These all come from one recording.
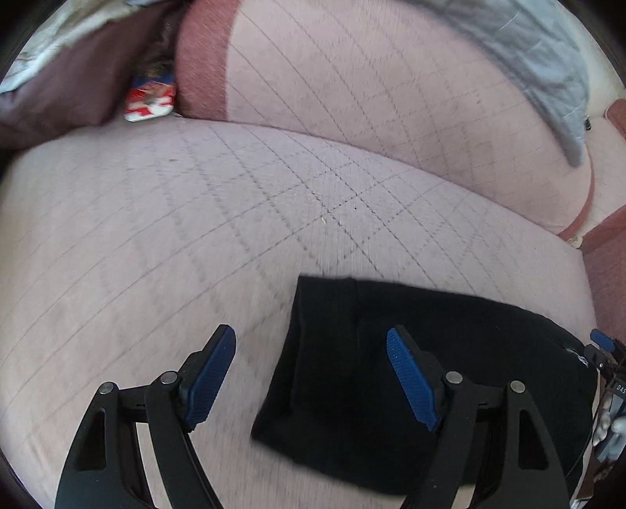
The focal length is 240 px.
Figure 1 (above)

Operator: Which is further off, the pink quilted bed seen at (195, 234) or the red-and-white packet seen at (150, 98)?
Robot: The more distant is the red-and-white packet.
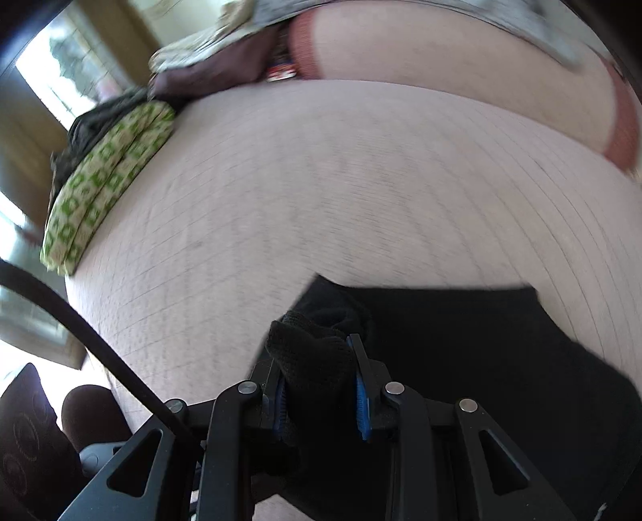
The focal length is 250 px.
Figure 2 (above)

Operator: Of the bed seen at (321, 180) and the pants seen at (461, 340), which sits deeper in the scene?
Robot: The bed, it's more distant.
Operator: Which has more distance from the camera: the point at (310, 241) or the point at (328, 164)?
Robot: The point at (328, 164) is farther.
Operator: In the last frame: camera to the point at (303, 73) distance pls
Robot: The point at (303, 73) sits about 43.8 cm away.
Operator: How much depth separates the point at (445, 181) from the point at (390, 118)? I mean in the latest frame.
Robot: I'd say 6.8 cm.
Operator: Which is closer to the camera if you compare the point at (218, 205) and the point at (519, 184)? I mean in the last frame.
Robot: The point at (519, 184), I think.
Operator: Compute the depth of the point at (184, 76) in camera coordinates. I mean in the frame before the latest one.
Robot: Roughly 18.2 cm.
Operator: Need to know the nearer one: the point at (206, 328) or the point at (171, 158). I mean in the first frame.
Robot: The point at (206, 328) is closer to the camera.
